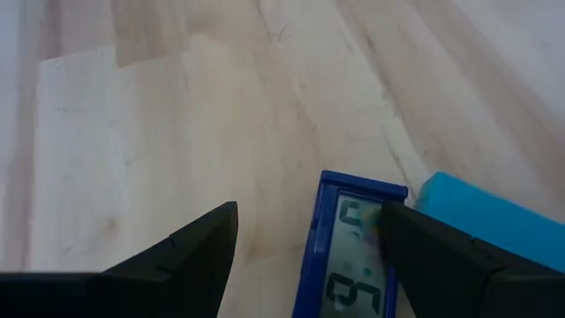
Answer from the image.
which way sideways does the teal plastic block at x=460, y=204 need to go in the picture to line up with the gripper?
1) left 2) right
=> 1)
What lateral direction should the gripper take to approach the blue digital clock at x=348, y=281?
1) right 2) left
=> 1)
what vertical direction in the picture gets the gripper closer to the blue digital clock at x=348, y=281, down or up?
1) down 2) up
=> 1)
Choose down or up: on screen, which way is the blue digital clock at x=348, y=281 from the teal plastic block at x=460, y=204?
1) up 2) down
=> 2)
